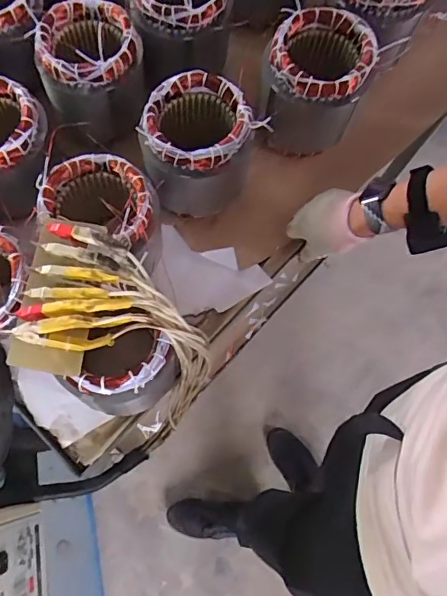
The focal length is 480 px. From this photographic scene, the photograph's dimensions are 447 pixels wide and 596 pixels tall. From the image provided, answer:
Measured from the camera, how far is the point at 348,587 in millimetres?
558

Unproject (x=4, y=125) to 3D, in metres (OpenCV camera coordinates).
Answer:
(-0.332, -0.262, 0.692)

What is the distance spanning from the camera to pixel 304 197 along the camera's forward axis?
2.626 ft

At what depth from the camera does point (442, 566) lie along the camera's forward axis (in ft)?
1.103

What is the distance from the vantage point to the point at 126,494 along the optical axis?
4.472ft

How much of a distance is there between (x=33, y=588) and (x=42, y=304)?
0.441 m

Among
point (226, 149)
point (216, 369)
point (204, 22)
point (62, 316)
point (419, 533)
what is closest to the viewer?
point (419, 533)

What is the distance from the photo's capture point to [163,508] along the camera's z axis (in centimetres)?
139.3

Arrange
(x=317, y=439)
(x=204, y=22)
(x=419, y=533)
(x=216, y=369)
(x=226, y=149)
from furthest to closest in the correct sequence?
(x=317, y=439), (x=216, y=369), (x=204, y=22), (x=226, y=149), (x=419, y=533)

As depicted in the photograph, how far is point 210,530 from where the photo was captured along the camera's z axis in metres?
1.337

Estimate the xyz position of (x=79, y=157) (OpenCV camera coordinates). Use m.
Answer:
(-0.186, -0.180, 0.598)

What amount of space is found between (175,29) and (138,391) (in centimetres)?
55.4

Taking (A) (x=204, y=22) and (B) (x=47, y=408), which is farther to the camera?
(A) (x=204, y=22)

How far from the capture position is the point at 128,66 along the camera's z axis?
693 millimetres

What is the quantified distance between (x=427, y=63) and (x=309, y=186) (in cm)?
30.9

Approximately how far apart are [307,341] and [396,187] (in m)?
1.158

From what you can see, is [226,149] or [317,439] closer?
[226,149]

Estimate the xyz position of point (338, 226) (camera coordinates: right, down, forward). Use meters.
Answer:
(0.150, -0.096, 0.668)

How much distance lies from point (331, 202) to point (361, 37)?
24.9 centimetres

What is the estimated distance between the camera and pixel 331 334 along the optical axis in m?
1.719

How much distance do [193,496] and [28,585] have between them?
0.839m

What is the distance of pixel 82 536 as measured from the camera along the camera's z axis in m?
1.265

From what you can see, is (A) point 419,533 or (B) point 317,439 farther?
(B) point 317,439
